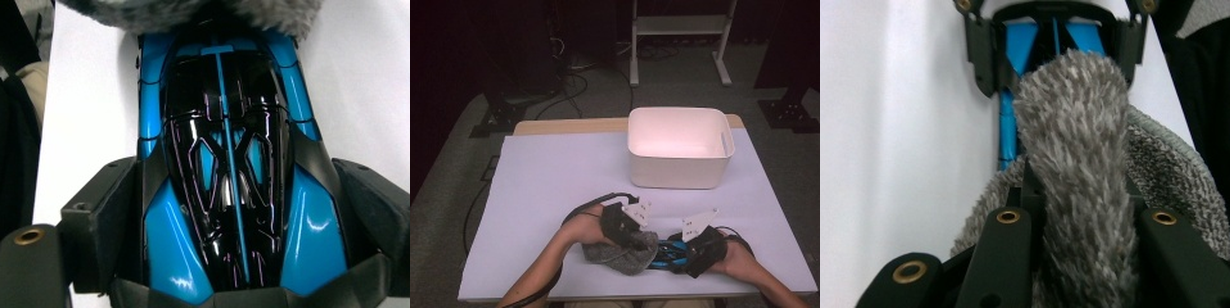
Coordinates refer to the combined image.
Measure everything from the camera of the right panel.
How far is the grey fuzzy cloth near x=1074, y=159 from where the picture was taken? 0.075 m
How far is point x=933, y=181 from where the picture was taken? 0.157 m
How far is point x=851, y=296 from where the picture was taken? 0.141 m
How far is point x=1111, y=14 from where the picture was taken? 0.145 m
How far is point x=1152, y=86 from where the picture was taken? 0.175 m
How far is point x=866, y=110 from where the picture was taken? 0.171 m
